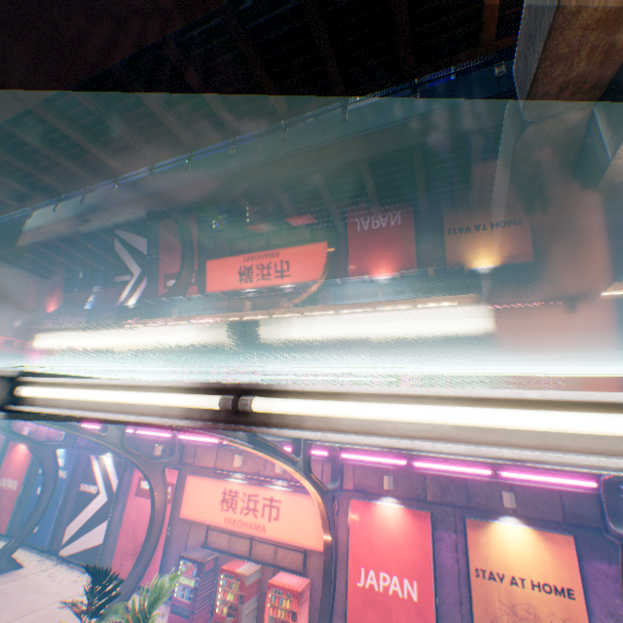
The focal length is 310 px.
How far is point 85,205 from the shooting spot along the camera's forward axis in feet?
55.8

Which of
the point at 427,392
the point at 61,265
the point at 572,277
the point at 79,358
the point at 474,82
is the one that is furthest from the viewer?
the point at 79,358

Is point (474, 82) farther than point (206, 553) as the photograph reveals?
No

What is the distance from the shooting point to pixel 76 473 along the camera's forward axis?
1616 centimetres

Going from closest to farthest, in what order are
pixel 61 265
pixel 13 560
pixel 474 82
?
pixel 474 82, pixel 13 560, pixel 61 265

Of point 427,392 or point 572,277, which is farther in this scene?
point 572,277

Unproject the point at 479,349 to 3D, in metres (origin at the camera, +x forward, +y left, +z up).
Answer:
(29.67, -15.99, -3.66)

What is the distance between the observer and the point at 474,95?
9.65 metres

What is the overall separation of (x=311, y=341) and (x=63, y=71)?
32.8 meters

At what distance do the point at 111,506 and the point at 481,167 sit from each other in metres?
21.0

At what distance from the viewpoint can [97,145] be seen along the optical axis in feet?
36.3

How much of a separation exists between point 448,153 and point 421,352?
2417 centimetres

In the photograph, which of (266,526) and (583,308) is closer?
(266,526)

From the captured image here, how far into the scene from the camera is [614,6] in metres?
4.87

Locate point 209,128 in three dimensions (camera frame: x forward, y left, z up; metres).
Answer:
(10.30, 3.36, 6.07)

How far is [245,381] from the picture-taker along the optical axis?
3872 cm

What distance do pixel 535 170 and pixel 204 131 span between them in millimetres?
10028

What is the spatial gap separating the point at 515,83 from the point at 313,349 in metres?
30.9

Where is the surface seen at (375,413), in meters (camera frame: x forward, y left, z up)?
(1.50, -0.31, -0.49)

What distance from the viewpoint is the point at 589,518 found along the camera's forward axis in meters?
8.46

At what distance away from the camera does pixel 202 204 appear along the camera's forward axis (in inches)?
529

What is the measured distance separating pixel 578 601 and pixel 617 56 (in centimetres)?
1234

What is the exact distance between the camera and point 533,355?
1797 centimetres
